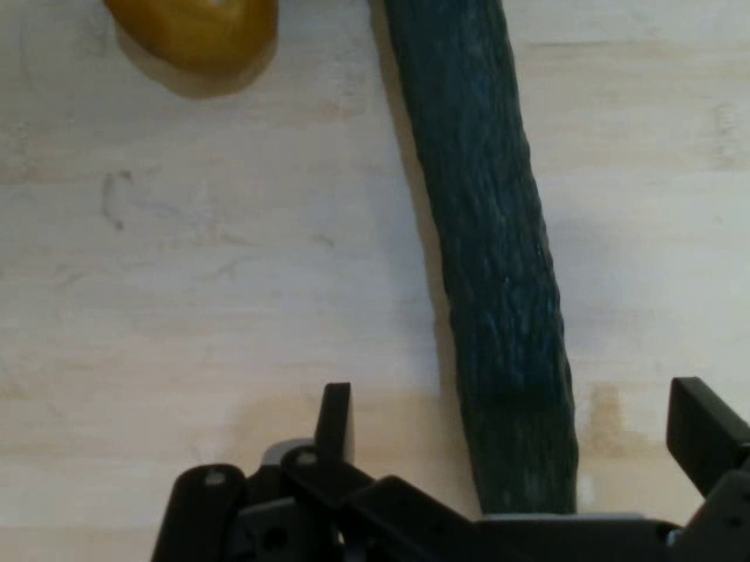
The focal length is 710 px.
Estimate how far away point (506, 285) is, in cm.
20.4
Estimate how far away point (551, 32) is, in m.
0.246
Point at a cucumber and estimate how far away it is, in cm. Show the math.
Pixel: (492, 258)
Edges: (442, 263), (547, 243)
Size in the image = sqrt((547 - 442)^2 + (263 - 243)^2) = 107 px
Actual size ≈ 3.1 cm
Depth = focal length * actual size / size in the image = 710 * 3.1 / 107 = 20.6 cm
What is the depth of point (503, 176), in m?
0.207
